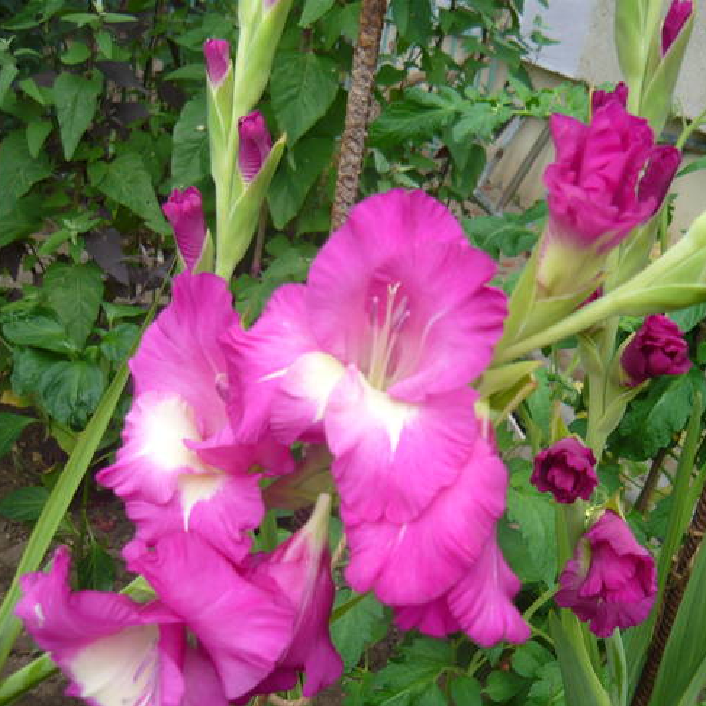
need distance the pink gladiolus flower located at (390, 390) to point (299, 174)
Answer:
0.82 m
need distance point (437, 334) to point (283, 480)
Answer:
0.08 m
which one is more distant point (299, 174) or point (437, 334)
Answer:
point (299, 174)
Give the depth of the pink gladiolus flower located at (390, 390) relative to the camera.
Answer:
0.49 m
